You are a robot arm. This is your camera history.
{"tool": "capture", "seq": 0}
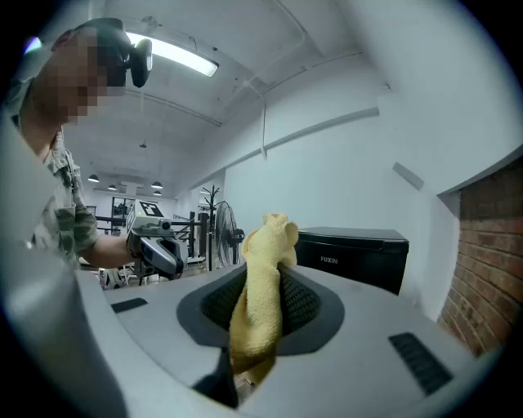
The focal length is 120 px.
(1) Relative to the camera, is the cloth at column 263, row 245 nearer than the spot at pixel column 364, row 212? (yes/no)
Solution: Yes.
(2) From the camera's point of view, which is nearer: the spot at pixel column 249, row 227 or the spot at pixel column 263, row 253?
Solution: The spot at pixel column 263, row 253.
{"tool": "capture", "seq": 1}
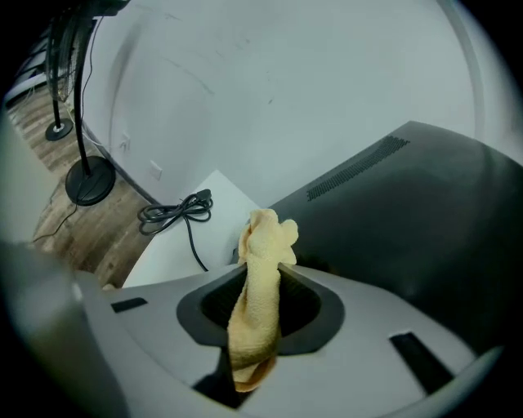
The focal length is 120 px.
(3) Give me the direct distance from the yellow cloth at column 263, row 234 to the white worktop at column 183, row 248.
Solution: 20.2 cm.
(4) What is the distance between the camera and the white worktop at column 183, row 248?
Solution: 21.4 cm.
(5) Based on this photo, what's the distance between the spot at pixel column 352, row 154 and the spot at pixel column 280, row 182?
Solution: 30.1 cm.
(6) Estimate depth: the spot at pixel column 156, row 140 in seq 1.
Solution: 43.1 cm.
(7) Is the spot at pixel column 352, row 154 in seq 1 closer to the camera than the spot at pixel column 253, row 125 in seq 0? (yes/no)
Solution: Yes.
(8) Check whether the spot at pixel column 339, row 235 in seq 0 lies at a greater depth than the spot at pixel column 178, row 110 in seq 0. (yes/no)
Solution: No.
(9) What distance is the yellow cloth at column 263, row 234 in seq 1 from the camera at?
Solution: 10.5 cm.
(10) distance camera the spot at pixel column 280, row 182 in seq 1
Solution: 50.2 cm.
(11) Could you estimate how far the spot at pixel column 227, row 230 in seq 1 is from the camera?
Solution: 31.2 cm.
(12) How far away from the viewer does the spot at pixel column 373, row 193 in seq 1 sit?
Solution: 12.0 cm.
